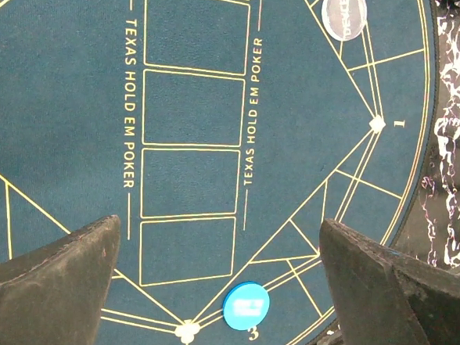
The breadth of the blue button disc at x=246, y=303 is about 5.0 cm.
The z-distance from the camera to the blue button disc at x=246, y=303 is 33.9 cm.
